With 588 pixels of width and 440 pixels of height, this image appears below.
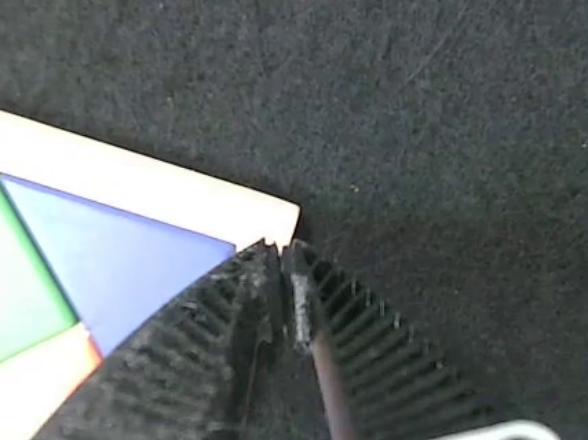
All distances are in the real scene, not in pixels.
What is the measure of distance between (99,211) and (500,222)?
3.34 inches

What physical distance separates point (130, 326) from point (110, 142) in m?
0.039

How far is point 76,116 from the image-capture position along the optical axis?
5.34 inches

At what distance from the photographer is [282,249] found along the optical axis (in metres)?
0.132

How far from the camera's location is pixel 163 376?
95mm

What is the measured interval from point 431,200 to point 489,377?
4.2 cm

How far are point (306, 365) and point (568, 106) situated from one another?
0.262 ft

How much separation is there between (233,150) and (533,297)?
73mm

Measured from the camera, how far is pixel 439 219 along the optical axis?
135 mm

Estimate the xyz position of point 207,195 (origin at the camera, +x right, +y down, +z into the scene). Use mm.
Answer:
(-18, -5, 133)

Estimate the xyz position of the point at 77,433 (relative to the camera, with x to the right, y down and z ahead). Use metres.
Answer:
(-0.028, 0.027, 0.084)

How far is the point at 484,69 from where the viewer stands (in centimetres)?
12.9

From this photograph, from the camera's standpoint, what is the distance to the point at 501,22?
0.417 feet

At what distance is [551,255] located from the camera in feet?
0.443

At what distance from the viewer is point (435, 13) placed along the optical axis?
0.128 meters

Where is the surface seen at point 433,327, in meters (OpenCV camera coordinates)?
(0.031, 0.024, 0.139)

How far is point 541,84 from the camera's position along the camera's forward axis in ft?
0.423
